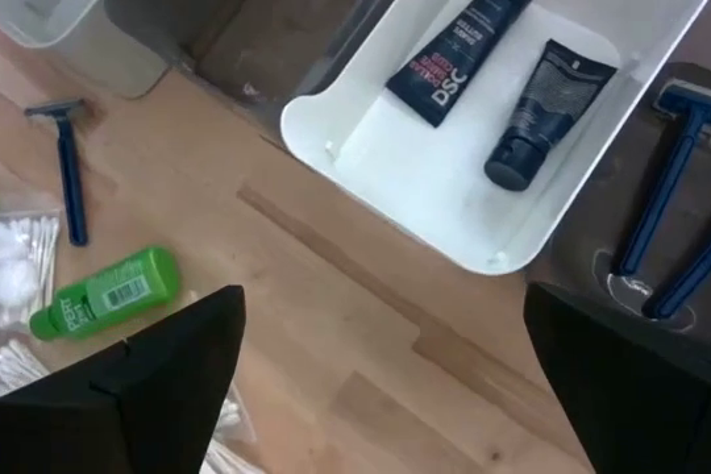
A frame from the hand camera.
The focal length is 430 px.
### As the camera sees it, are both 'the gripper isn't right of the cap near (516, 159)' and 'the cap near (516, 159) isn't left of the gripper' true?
yes

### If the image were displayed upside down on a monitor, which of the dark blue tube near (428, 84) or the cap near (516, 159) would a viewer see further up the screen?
the cap

